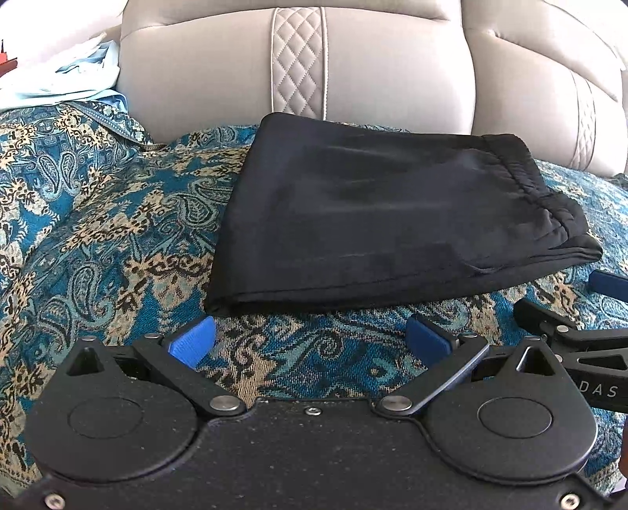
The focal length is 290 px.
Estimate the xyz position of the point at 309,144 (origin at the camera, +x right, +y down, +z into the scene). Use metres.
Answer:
(-0.004, -0.108, 0.288)

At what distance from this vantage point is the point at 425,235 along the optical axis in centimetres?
19.7

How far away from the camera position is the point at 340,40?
385 millimetres

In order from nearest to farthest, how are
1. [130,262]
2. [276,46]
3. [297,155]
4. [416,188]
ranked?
1. [130,262]
2. [416,188]
3. [297,155]
4. [276,46]

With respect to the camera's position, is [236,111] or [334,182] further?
[236,111]

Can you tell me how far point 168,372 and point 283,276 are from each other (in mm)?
111

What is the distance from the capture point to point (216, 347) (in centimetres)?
15.0

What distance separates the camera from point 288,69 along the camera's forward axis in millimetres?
401

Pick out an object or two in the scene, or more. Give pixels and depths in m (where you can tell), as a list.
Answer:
- teal patterned cover [97, 219]: 0.251 m
- pale blue cloth [71, 82]

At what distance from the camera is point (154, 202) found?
10.29 inches

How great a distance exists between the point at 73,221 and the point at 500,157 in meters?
0.499

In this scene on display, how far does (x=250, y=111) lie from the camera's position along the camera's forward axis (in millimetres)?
434

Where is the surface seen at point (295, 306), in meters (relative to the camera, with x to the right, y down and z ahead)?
(-0.010, 0.032, 0.167)

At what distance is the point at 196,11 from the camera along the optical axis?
1.220ft

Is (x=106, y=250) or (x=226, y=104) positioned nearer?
(x=106, y=250)

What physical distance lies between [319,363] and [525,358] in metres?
0.103

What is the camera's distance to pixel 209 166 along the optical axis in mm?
319

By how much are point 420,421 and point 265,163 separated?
0.250m
